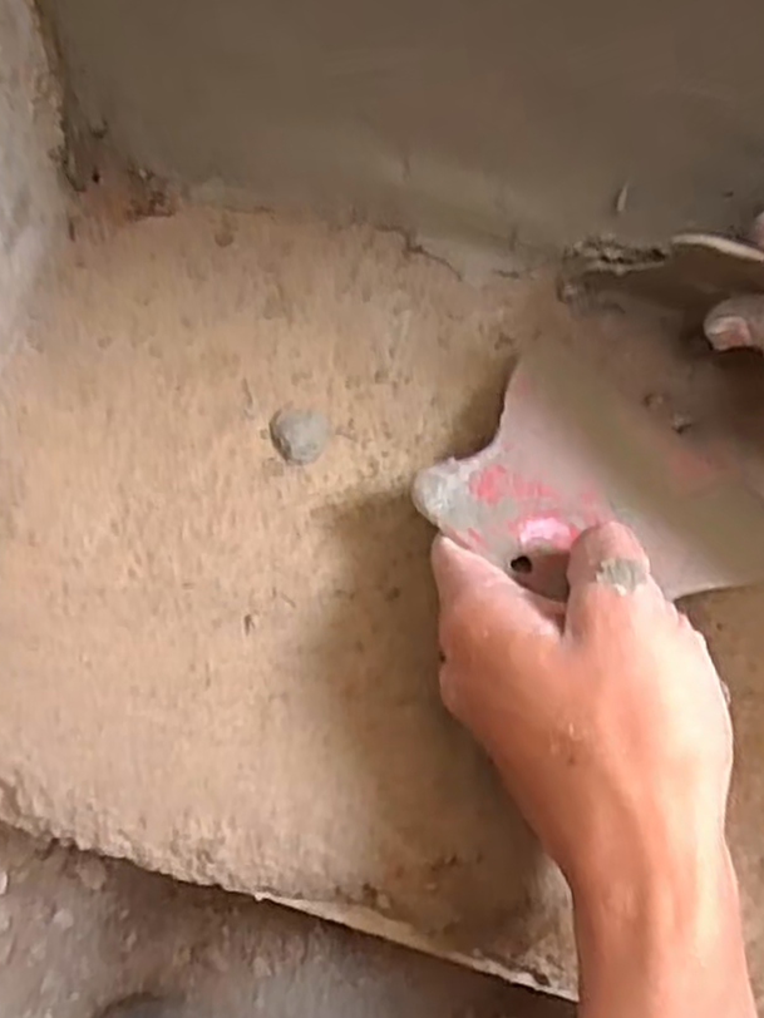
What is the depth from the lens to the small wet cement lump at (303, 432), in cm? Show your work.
Opposite edges: (270, 435), (330, 435)
Physical size across the view ≈ 2.5 cm
Apparent size = 330 - 270 = 60 px
Focal length ≈ 930 px
Depth = focal length * physical size / apparent size = 930 * 2.5 / 60 = 38.8 cm
